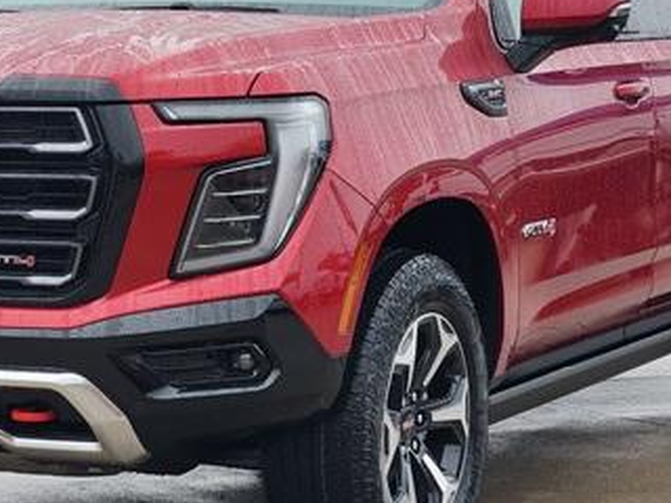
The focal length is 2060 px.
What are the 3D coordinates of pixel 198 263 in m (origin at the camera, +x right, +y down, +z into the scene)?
(-0.31, 0.03, 4.68)

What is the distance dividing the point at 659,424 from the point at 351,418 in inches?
126

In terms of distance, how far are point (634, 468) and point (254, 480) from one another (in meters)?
1.32

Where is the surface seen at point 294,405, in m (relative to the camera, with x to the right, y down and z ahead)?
(-0.09, 0.36, 4.78)

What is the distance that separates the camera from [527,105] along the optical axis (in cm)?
577

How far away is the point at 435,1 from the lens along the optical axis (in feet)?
18.5

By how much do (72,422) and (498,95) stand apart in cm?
160

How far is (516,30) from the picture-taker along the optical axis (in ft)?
19.4

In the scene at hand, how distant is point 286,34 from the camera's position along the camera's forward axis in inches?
199

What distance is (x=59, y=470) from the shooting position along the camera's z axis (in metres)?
4.93

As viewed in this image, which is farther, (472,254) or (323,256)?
(472,254)

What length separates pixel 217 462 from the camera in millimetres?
4999

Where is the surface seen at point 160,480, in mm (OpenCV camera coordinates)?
(-564, 739, 6654)

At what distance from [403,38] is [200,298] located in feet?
3.55

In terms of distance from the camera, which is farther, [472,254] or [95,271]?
[472,254]

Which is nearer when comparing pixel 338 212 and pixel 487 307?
pixel 338 212

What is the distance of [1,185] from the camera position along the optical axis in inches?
185

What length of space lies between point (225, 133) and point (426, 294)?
77 cm

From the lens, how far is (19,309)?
470cm

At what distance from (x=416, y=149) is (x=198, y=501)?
167 cm

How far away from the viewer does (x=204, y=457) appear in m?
4.95
